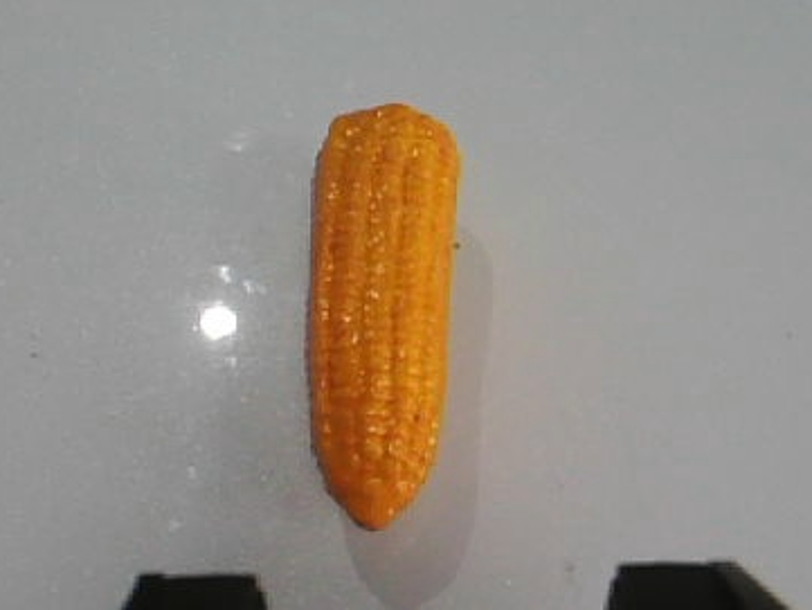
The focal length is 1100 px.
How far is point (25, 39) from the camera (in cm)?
42.5
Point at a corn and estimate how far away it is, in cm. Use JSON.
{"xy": [388, 167], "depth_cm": 33.6}
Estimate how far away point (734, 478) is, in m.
0.331
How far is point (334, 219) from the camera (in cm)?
33.2
